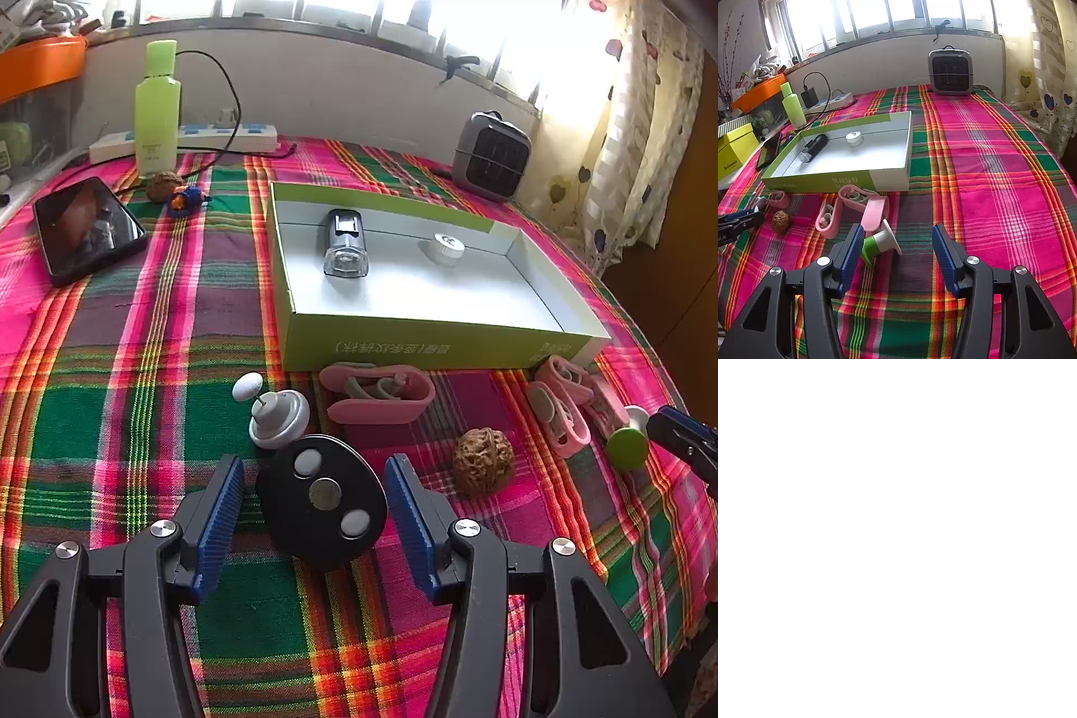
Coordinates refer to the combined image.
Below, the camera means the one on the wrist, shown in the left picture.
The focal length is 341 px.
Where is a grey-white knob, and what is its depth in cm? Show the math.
Position in the image: (278, 420)
Endpoints: (250, 420), (309, 420)
Size in the image = 309 - 250 = 59 px
Real size ≈ 2.2 cm
Distance = focal length * real size / size in the image = 341 * 2.2 / 59 = 12.7 cm
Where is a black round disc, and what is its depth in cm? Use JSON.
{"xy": [322, 500], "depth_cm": 10.1}
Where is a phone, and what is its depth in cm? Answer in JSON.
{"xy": [87, 229], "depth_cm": 19.2}
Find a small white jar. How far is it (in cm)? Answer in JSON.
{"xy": [444, 249], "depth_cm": 23.1}
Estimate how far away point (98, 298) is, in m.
0.167
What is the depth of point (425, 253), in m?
0.250
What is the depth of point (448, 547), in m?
0.067
